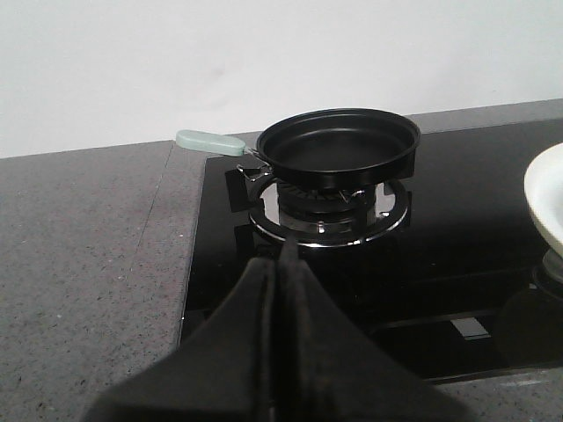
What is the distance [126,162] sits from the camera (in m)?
0.665

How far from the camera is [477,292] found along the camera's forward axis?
0.353 meters

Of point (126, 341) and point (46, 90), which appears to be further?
point (46, 90)

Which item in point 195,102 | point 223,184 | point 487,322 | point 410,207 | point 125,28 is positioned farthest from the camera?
point 195,102

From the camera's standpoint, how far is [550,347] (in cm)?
30.1

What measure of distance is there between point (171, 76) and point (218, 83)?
73 millimetres

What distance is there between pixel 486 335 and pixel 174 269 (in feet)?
0.899

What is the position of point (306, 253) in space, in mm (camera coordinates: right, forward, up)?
(24, 418, -60)

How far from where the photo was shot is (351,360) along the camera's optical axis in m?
0.069

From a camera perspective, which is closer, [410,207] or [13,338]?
[13,338]

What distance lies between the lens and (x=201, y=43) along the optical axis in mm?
662

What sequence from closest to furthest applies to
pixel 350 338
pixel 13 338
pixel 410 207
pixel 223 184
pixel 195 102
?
pixel 350 338
pixel 13 338
pixel 410 207
pixel 223 184
pixel 195 102

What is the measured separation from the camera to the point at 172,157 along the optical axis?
665mm

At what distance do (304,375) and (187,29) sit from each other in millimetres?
657

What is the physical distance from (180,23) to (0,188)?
1.146ft

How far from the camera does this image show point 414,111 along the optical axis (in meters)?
0.751

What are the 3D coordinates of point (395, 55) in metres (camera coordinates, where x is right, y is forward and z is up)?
(0.183, 0.700, 0.219)

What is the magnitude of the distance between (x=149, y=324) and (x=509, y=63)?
69.1 cm

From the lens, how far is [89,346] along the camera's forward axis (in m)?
0.341

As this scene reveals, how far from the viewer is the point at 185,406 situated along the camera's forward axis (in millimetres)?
54

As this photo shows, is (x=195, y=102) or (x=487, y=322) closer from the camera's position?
(x=487, y=322)

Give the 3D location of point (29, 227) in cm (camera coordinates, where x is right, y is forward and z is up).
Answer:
(-29.8, 51.2, -4.2)

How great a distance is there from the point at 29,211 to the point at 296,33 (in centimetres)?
45.1
